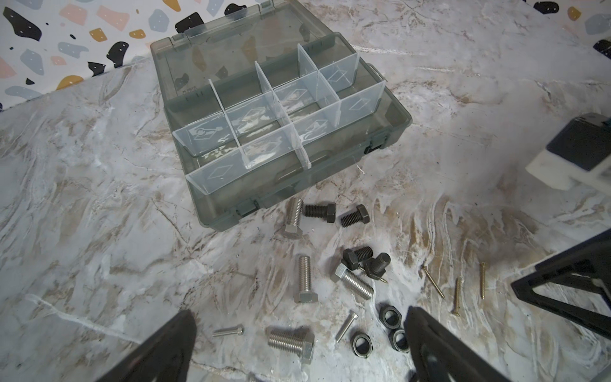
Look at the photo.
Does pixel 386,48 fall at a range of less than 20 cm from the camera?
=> No.
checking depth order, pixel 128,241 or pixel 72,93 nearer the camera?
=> Pixel 128,241 is closer.
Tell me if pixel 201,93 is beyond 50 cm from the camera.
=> No.
